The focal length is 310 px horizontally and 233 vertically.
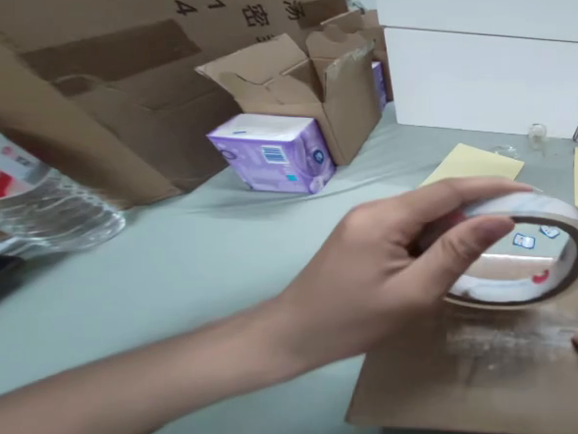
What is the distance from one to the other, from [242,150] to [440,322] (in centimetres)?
34.6

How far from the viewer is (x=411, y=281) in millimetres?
117

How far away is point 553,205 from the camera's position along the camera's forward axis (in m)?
0.10

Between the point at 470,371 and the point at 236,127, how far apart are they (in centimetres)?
40.7

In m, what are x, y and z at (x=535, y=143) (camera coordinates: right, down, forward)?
(0.376, -0.150, 0.409)

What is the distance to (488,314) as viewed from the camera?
17.0cm

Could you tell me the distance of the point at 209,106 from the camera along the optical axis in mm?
522

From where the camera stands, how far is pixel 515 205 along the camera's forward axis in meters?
0.11

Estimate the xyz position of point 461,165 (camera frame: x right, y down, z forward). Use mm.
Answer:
(229, -92, 425)

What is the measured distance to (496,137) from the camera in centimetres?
46.7

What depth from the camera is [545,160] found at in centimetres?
38.0

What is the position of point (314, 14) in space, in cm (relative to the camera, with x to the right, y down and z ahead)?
(1.7, -51.5, 60.1)

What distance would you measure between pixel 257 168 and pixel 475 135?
1.154ft

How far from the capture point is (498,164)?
401mm

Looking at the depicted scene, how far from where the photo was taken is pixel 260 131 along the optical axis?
42.6 centimetres
